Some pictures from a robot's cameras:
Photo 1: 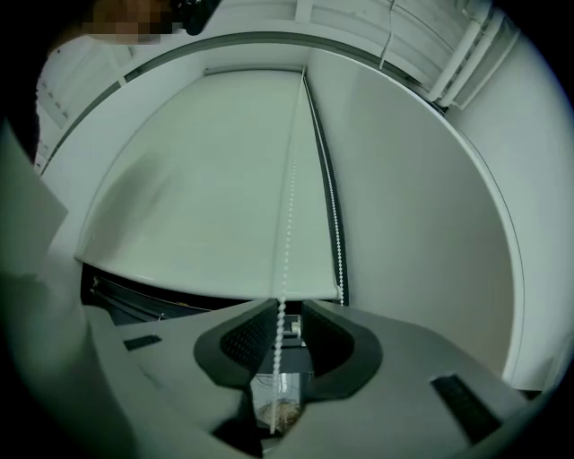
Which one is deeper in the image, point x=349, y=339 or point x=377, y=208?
Point x=377, y=208.
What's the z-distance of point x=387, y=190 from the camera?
Looks like 18.1 centimetres.
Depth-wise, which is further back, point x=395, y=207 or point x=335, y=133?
Point x=335, y=133 sits farther back.
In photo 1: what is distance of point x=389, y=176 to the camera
It's about 17.2 centimetres away.
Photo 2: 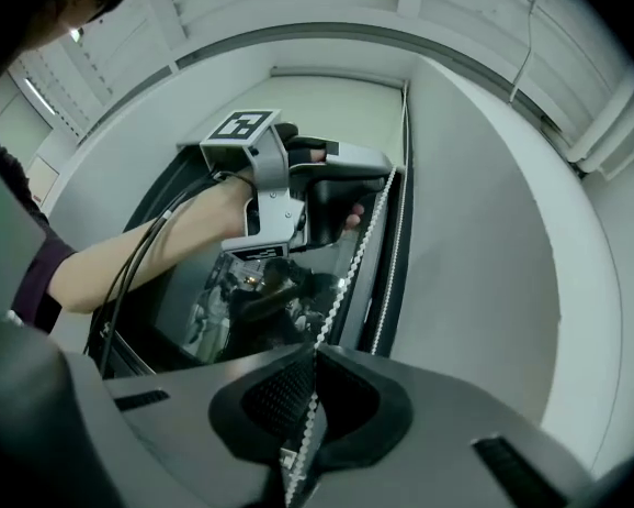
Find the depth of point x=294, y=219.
That's 12.9 centimetres.
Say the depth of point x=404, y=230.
I'd estimate 31.7 centimetres.
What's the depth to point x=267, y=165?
The camera is 11.1 centimetres from point x=267, y=165.
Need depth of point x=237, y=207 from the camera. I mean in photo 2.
Its depth is about 14.1 centimetres.
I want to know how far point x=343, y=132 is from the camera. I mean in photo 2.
Estimated at 42.1 centimetres.
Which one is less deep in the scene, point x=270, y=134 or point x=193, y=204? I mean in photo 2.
Point x=270, y=134, it seems.
